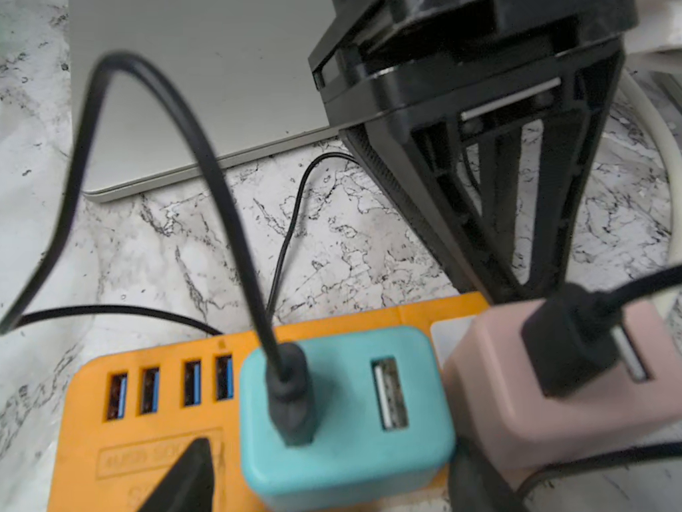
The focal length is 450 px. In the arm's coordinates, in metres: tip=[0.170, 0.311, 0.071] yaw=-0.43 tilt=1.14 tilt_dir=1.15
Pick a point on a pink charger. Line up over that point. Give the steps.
Pink charger: at (610, 419)
Going straight down, the gripper lands at: (337, 467)
Gap right in the image ≈ 0.051 m
Gap up in the image ≈ 0.005 m
Image right, in the arm's axes = (cos(yaw), sin(yaw)) = (cos(-0.43), sin(-0.43)) = (0.909, -0.417)
Image up, in the arm's axes = (-sin(yaw), cos(yaw)) = (0.417, 0.909)
Move = gap right × image right + gap up × image up = 0.051 × (0.909, -0.417) + 0.005 × (0.417, 0.909) = (0.048, -0.017) m
New position = tip + move = (0.170, 0.311) + (0.048, -0.017) = (0.218, 0.294) m
Distance to move = √(0.048² + (-0.017)²) = 0.051 m
Lined up already (within 0.02 m)? 0.051 ≥ 0.02, so no
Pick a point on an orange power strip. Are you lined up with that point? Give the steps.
Orange power strip: at (152, 447)
Going straight down, the gripper lands at: (337, 467)
Gap right in the image ≈ -0.051 m
Gap up in the image ≈ 0.008 m
Image right, in the arm's axes = (cos(yaw), sin(yaw)) = (cos(-0.43), sin(-0.43)) = (0.909, -0.417)
Image up, in the arm's axes = (-sin(yaw), cos(yaw)) = (0.417, 0.909)
Move = gap right × image right + gap up × image up = -0.051 × (0.909, -0.417) + 0.008 × (0.417, 0.909) = (-0.043, 0.029) m
New position = tip + move = (0.170, 0.311) + (-0.043, 0.029) = (0.127, 0.340) m
Distance to move = √((-0.043)² + 0.029²) = 0.052 m
Lined up (within 0.02 m)? 0.052 ≥ 0.02, so no
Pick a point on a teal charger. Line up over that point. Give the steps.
Teal charger: at (360, 419)
Going straight down, the gripper lands at: (337, 467)
Gap right in the image ≈ 0.004 m
Gap up in the image ≈ 0.004 m
Image right, in the arm's axes = (cos(yaw), sin(yaw)) = (cos(-0.43), sin(-0.43)) = (0.909, -0.417)
Image up, in the arm's axes = (-sin(yaw), cos(yaw)) = (0.417, 0.909)
Move = gap right × image right + gap up × image up = 0.004 × (0.909, -0.417) + 0.004 × (0.417, 0.909) = (0.005, 0.002) m
New position = tip + move = (0.170, 0.311) + (0.005, 0.002) = (0.175, 0.313) m
Distance to move = √(0.005² + 0.002²) = 0.005 m
Lined up already (within 0.02 m)? 0.005 < 0.02, so yes
